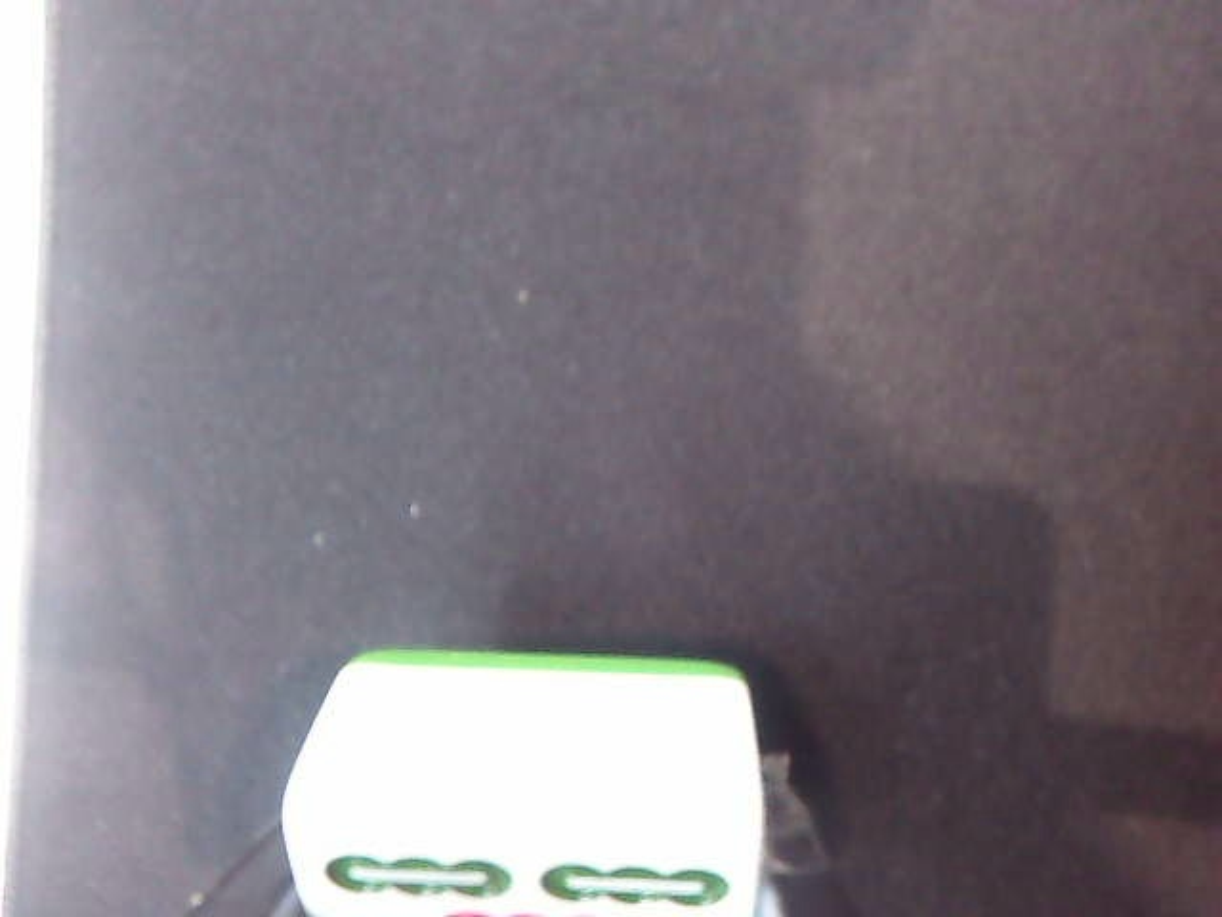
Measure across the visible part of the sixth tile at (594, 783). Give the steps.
Real span ~ 4.4 cm
Endpoints: (289, 783), (760, 783)
Span in the image = 760 - 289 = 471 px
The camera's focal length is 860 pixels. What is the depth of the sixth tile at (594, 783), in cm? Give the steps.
Distance from the camera = focal length * real span / span in the image = 860 * 4.4 / 471 = 8.0 cm
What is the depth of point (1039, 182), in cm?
9.9
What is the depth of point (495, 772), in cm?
8.1
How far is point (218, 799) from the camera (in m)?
0.128
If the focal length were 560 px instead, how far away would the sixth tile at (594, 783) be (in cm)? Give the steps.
Distance from the camera = focal length * real span / span in the image = 560 * 4.4 / 471 = 5.2 cm
